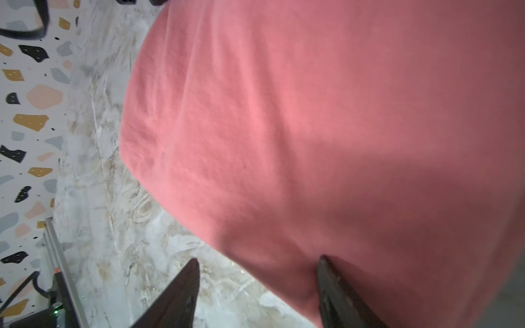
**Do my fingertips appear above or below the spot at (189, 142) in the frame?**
below

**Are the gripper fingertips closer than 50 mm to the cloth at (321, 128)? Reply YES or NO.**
NO

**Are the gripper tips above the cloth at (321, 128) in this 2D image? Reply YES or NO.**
NO

